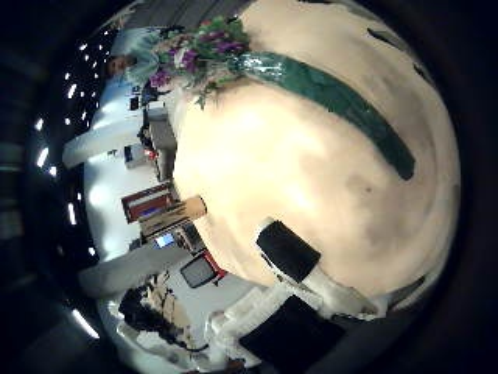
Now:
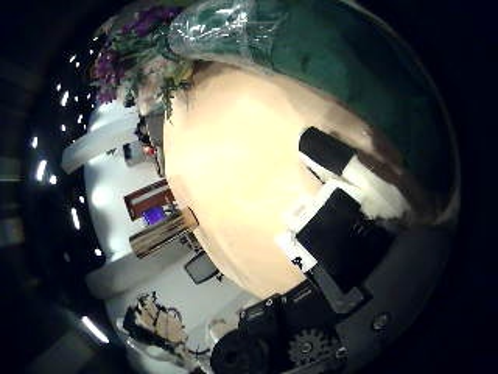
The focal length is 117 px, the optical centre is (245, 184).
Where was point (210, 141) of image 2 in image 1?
[236, 128]
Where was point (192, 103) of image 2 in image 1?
[222, 102]
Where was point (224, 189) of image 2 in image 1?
[243, 163]
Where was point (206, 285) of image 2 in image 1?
[201, 291]
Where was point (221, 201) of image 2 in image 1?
[239, 175]
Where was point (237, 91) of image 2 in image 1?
[260, 97]
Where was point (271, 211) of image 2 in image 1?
[279, 169]
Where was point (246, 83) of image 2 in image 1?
[266, 93]
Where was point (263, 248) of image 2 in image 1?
[272, 208]
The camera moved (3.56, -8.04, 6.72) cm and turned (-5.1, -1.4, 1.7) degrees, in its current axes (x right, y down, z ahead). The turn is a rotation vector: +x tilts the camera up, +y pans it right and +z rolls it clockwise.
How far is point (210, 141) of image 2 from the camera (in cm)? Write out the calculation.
In image 1: (236, 128)
Lens distortion: small
With the camera's turn undone = (236, 128) rotated by (5.1, 1.4, -1.7) degrees = (237, 115)
Disparity in x = 237 - 210 = 27 px
Pixels from centre = 237 - 245 = -8 px
Depth = (focal length * move right - pixels from centre * move ahead) / disparity = (117 * 3.56 - (-8) * 6.72) / 27 = (416.52 - (-53.76)) / 27 = 470.28 / 27 = 17.4 cm
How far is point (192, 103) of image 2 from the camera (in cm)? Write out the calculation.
In image 1: (222, 102)
Lens distortion: too large to triangulate
Depth ~ 17.3 cm
